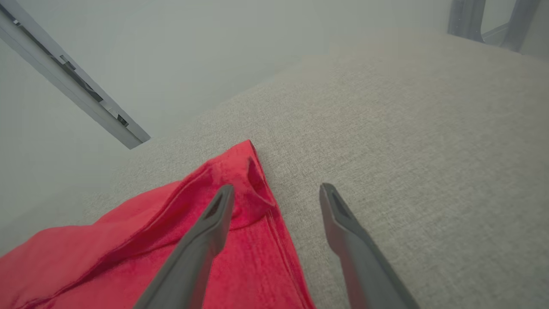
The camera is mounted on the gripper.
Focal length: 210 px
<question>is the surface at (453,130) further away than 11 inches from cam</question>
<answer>nope</answer>
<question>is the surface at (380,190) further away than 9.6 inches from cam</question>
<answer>nope</answer>
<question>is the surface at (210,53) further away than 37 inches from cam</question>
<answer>nope</answer>
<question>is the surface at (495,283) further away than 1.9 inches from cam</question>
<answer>yep</answer>
